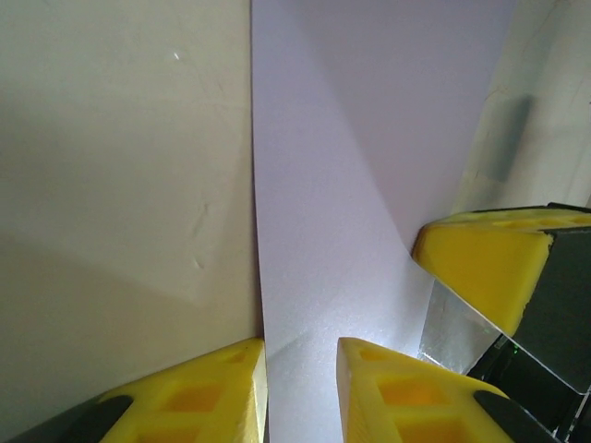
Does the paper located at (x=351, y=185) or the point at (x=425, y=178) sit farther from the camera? point at (x=425, y=178)
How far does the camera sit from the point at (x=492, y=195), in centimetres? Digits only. 18.2
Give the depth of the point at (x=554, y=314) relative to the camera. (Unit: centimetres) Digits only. 11.3
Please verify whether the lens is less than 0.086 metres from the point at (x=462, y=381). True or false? True.
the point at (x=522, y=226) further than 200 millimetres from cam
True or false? False.
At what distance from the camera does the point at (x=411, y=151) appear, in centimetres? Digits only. 10.9
